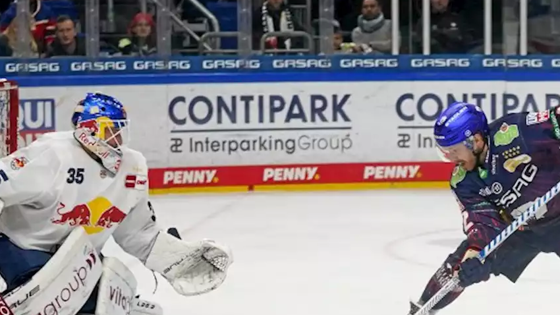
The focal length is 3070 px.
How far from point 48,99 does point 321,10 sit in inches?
79.1

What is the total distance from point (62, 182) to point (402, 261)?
16.4 ft

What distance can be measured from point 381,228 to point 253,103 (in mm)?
3173

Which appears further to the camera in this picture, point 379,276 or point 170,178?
point 170,178

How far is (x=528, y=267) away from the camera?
1309 cm

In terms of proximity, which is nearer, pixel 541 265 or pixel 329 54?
pixel 541 265

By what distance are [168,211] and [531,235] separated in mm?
7617

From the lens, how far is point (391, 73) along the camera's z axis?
19.0 metres

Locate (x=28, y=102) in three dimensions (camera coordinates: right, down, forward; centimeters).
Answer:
(-147, -32, 1790)

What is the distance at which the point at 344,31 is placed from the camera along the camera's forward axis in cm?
1913

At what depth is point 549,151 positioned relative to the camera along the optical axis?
29.8ft

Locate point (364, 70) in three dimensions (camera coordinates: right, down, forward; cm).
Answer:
(52, -54, 1895)

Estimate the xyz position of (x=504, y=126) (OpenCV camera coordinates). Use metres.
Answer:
(0.66, -0.09, 9.03)

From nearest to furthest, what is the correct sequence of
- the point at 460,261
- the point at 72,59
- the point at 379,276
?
the point at 460,261, the point at 379,276, the point at 72,59

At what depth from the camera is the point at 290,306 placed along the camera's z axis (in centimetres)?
1141

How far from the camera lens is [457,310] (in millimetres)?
11213

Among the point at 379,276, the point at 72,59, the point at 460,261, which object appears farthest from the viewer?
the point at 72,59

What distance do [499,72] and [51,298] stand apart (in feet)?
34.9

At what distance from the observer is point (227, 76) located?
18614 mm

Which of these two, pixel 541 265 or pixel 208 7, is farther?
pixel 208 7

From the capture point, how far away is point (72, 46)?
18432 millimetres

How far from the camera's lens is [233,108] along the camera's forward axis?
60.9ft

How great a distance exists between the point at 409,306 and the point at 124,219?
2460 millimetres
